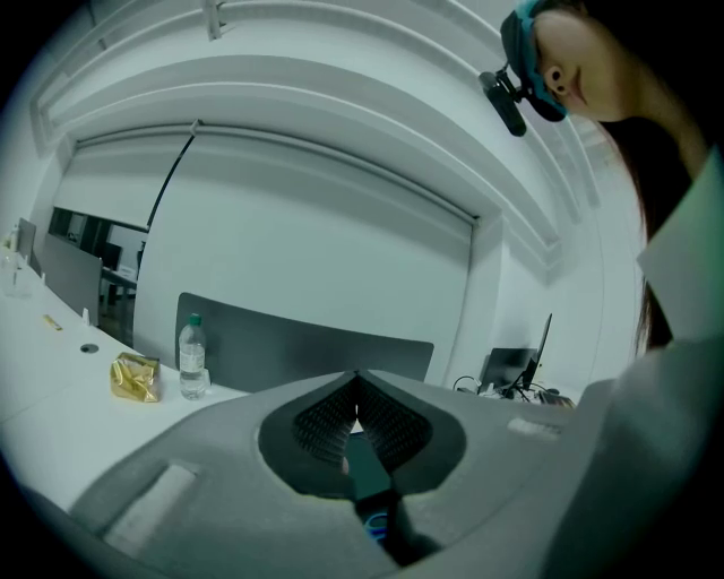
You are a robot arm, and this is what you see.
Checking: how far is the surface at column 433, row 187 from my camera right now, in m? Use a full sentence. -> Looking through the camera, the surface at column 433, row 187 is about 0.846 meters away.
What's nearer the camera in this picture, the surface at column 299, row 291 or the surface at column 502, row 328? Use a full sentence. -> Of the surface at column 299, row 291 and the surface at column 502, row 328, the one in front from the camera's view is the surface at column 299, row 291.
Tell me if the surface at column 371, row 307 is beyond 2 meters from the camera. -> no
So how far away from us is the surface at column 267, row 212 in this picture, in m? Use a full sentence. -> The surface at column 267, row 212 is at a depth of 0.652 meters.
